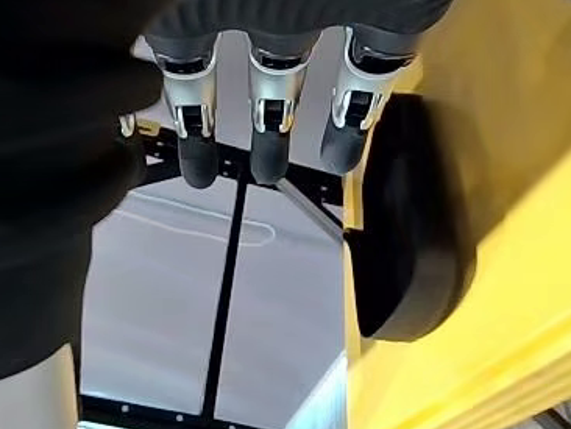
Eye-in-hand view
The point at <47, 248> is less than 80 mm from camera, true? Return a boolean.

True

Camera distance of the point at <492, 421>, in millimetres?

367 mm.

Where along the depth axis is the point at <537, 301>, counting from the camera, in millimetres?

314 mm.

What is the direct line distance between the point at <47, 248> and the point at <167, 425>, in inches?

19.1 in.

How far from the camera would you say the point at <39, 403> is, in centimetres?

7.0 cm.

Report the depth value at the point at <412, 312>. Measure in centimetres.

39.8 cm.

